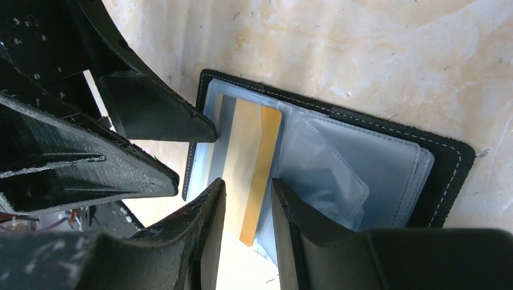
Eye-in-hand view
Q1. Measuring x from the photo's centre, increasing to the left, is the card holder @ x=441, y=163's horizontal error positive or negative? Format: JSON
A1. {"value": "negative"}

Q2. In photo terms, if a rope tied to the card holder @ x=441, y=163 is pulled leftwards, does the card holder @ x=441, y=163 move toward the centre or away from the centre? Format: JSON
A2. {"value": "toward the centre"}

